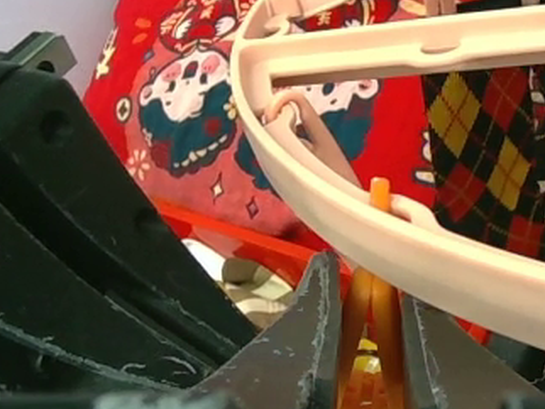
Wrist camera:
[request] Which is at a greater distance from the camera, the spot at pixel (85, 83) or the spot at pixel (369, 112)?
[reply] The spot at pixel (85, 83)
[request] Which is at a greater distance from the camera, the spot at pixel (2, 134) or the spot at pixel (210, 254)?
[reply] The spot at pixel (210, 254)
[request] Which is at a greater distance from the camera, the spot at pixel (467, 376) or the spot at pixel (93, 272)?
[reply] The spot at pixel (93, 272)
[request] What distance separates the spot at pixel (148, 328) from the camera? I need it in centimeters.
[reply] Roughly 16.1cm
